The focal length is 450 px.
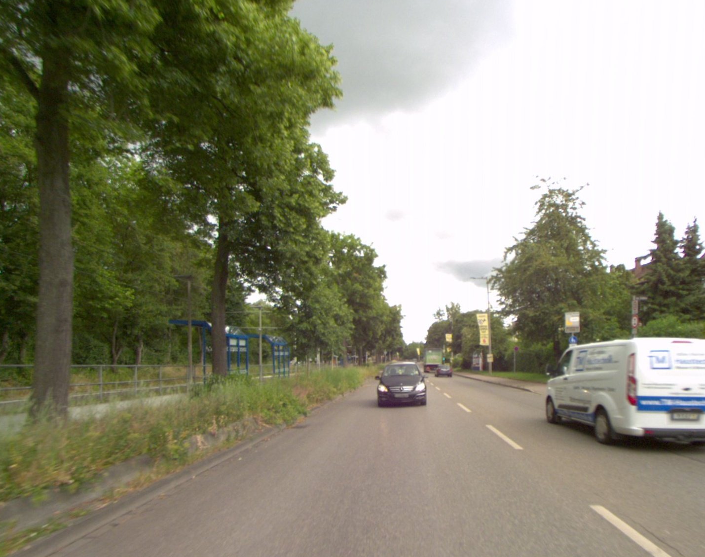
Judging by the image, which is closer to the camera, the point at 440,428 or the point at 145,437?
the point at 145,437

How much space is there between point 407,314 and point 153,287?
33206 millimetres

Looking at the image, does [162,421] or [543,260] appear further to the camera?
[543,260]

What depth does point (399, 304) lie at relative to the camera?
6252 centimetres

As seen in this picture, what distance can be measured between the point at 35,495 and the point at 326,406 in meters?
12.6

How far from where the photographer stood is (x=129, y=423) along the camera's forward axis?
20.8 ft

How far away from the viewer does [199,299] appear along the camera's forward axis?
44341 millimetres

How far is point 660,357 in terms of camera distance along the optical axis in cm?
612

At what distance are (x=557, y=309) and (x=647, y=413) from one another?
22938 millimetres

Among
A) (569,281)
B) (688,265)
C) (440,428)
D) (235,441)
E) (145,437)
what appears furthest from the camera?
(569,281)

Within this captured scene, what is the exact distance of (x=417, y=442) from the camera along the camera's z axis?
876 cm

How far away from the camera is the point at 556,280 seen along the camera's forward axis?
95.6ft

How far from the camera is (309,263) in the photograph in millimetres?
16173

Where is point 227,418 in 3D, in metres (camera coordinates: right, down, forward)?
(-2.56, 2.91, 9.27)

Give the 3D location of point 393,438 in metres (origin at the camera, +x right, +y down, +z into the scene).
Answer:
(0.89, 3.42, 9.18)

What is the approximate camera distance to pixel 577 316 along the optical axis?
2366 cm

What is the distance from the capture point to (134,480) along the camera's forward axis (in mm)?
5756

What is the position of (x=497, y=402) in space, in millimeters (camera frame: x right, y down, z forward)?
(5903, 4918, 17059)

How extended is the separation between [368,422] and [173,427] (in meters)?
5.94

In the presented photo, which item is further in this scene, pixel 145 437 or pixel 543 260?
pixel 543 260

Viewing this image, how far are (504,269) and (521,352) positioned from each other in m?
17.6

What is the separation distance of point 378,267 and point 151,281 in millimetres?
18144

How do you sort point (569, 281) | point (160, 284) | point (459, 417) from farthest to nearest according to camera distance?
point (160, 284)
point (569, 281)
point (459, 417)
